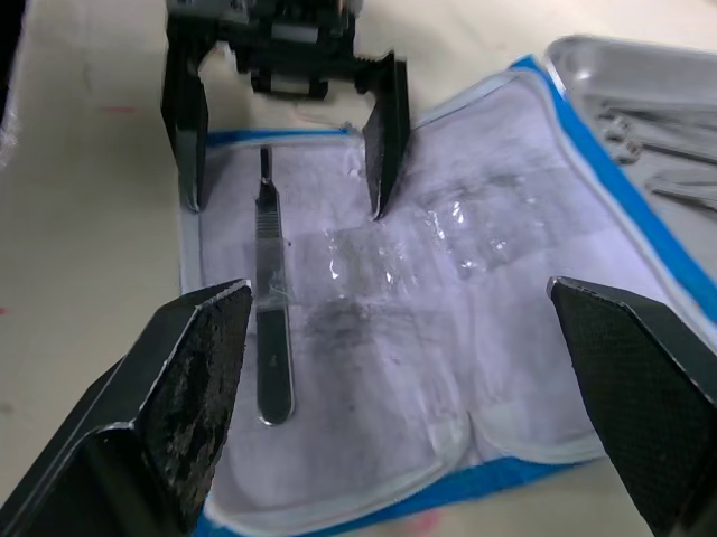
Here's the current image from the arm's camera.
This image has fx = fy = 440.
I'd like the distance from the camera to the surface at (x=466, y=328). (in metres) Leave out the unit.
0.149
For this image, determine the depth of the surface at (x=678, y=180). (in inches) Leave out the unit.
11.0
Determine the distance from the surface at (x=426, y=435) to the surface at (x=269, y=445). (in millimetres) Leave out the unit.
46
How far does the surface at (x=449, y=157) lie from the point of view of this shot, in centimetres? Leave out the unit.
20.0
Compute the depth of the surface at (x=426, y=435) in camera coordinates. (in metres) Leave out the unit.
0.131
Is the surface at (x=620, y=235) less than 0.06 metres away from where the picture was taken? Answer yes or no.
no
